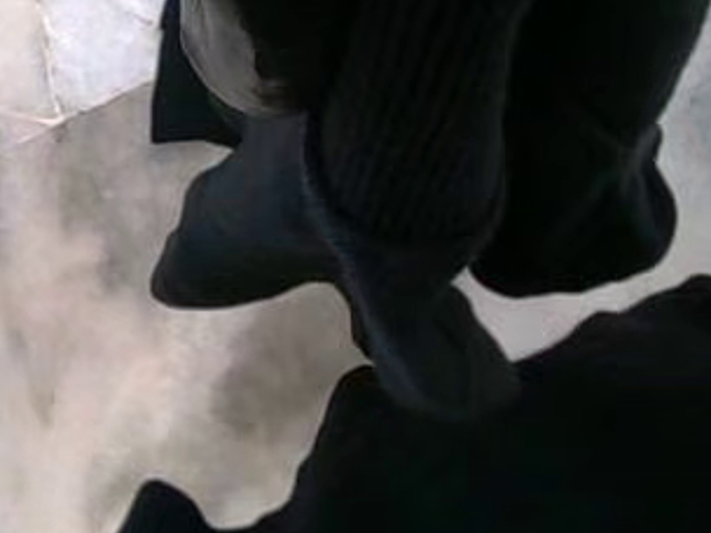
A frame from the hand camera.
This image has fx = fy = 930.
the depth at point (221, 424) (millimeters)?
~612 millimeters
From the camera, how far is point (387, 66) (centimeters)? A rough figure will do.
~7 centimeters
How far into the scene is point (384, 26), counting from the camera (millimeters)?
~67 millimeters
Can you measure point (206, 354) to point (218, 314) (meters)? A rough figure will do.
~0.03 meters
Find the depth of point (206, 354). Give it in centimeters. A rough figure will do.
~61 centimeters
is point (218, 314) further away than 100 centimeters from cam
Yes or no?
no
